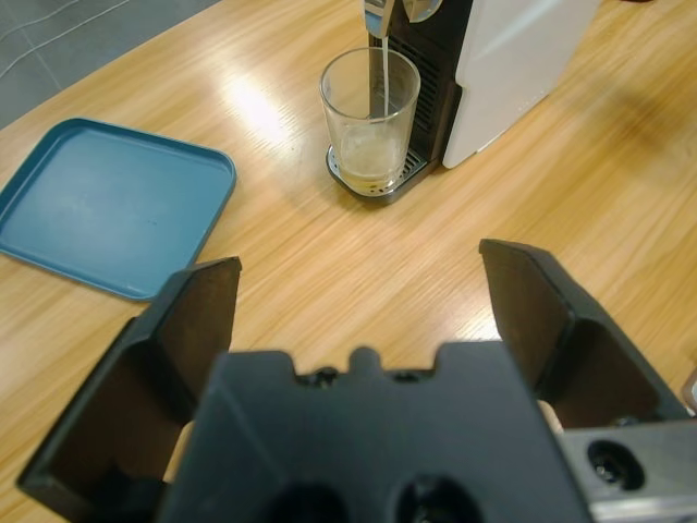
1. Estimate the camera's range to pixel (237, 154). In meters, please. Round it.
Approximately 0.34 meters.
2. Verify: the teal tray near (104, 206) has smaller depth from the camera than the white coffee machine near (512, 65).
Nope.
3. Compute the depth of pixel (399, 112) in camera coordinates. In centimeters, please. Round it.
Approximately 22 centimeters.
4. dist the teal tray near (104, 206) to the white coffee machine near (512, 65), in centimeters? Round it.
Approximately 39 centimeters.
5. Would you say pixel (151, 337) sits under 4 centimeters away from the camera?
Nope.
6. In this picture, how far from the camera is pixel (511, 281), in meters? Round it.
Approximately 0.10 meters.
